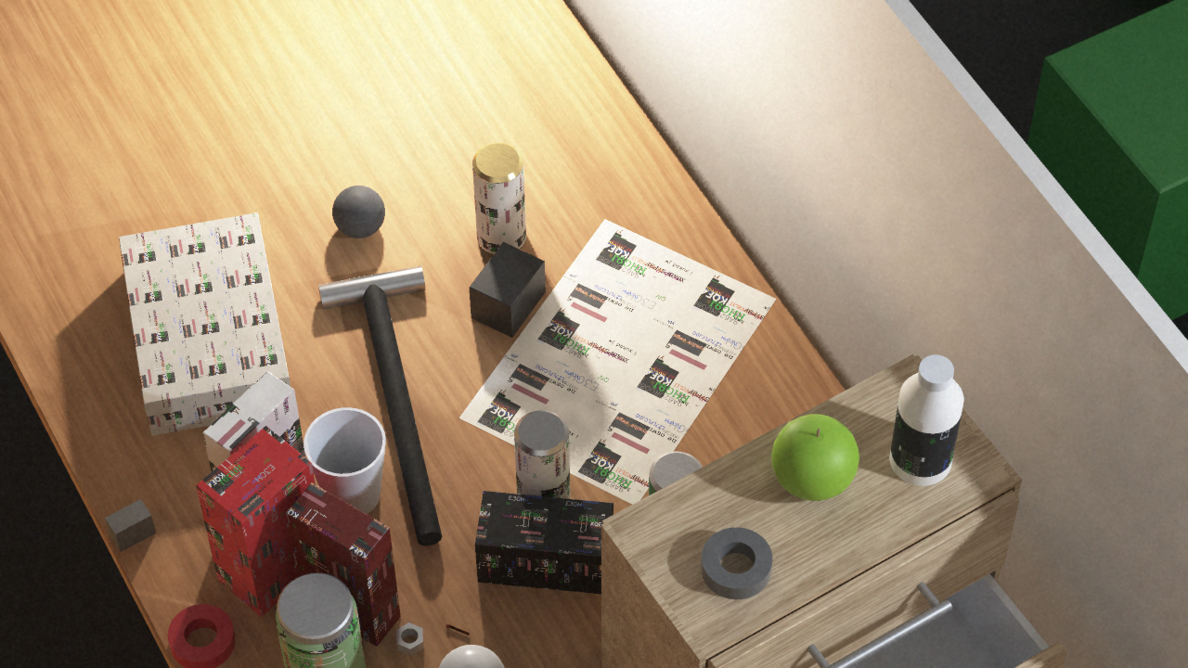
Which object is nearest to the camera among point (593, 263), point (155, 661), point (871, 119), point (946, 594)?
point (946, 594)

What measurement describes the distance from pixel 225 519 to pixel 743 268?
2.185 feet

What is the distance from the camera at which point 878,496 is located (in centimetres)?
246.5

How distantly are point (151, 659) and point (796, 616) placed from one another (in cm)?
137.4

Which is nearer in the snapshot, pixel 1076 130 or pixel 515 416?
pixel 515 416

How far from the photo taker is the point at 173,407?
278.7 cm

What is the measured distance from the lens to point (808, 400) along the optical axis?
2.842 m

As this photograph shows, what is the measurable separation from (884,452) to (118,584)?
4.731 ft

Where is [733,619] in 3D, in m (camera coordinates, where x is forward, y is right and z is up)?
(2.394, 0.121, -0.248)

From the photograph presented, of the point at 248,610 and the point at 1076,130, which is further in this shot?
the point at 1076,130

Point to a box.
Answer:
(347,556)

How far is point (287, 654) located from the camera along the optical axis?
8.446ft

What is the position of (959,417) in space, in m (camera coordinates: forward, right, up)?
(2.404, 0.318, -0.072)

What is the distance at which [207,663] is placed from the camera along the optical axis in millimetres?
2655

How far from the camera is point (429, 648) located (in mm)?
2679

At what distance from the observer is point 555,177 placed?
3.010m

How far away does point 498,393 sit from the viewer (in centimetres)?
284.8

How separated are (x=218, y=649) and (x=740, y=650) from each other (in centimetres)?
55.9
